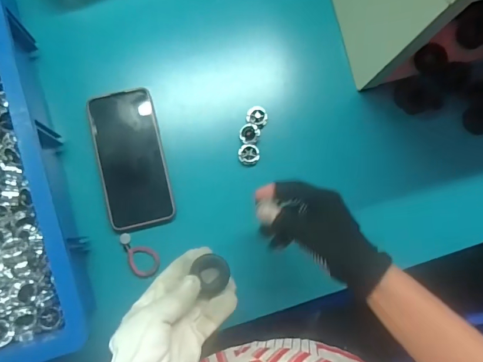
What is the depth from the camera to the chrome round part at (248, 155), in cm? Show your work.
Edge pixels: (237, 154), (260, 154)
True span across the view: about 2.8 cm
Span in pixels = 260 - 237 = 23 px
Focal length: about 400 px
Distance from the camera = focal length * true span / span in pixels = 400 * 2.8 / 23 = 48.7 cm
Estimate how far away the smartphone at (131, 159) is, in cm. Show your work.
Edge pixels: (116, 92), (145, 226)
True span across the view: about 16.9 cm
Span in pixels = sqrt((145 - 116)^2 + (226 - 92)^2) = 137 px
Distance from the camera = focal length * true span / span in pixels = 400 * 16.9 / 137 = 49.3 cm
